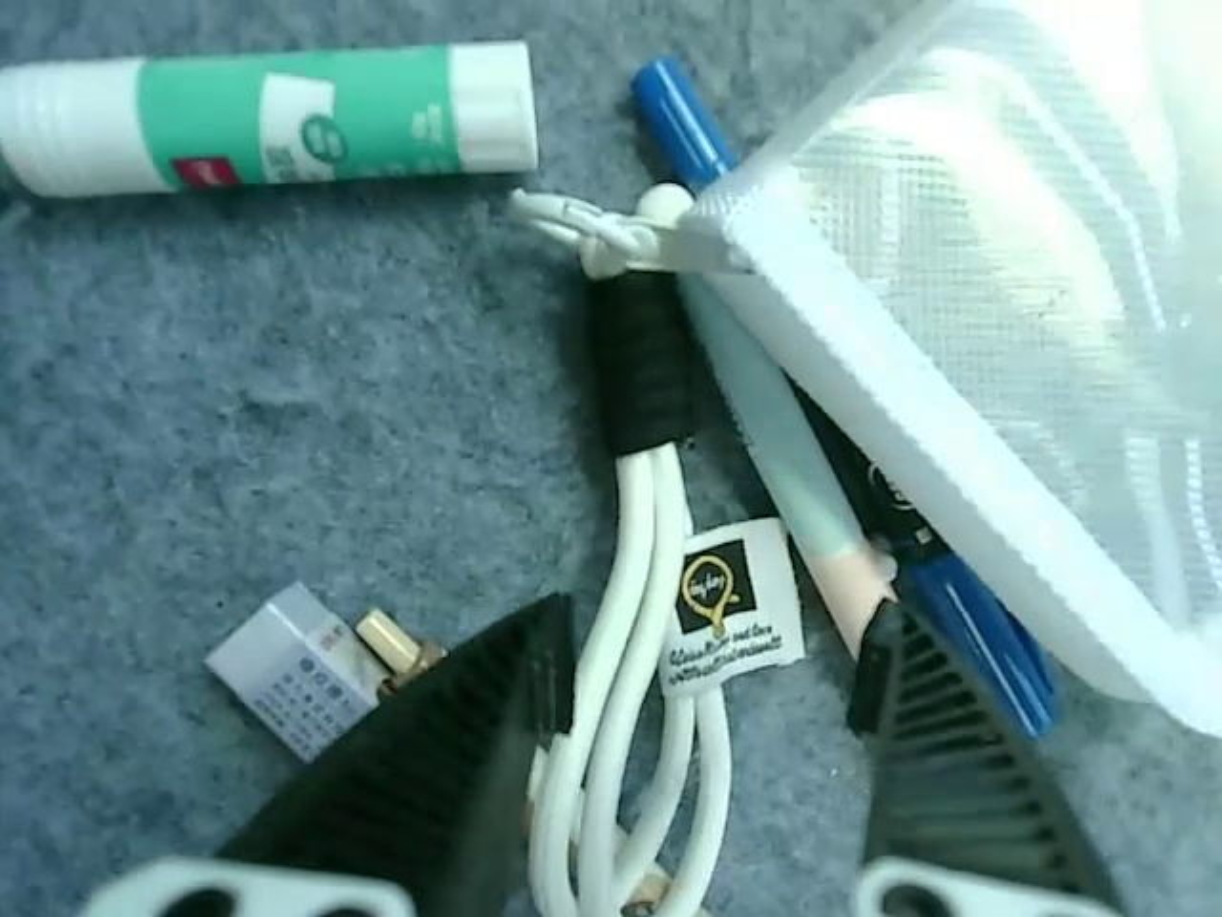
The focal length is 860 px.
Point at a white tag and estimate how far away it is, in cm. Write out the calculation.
Location: (736, 621)
Endpoints: (708, 531), (736, 673)
Span in pixels = √((736 - 708)² + (673 - 531)²) = 145 px
Physical span ≈ 2.6 cm
Depth = focal length × physical span / span in pixels = 860 × 2.6 / 145 = 15.4 cm
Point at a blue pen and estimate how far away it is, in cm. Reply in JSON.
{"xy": [936, 577], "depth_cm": 16.0}
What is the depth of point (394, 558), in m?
0.155
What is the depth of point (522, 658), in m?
0.111
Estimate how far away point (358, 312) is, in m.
0.151
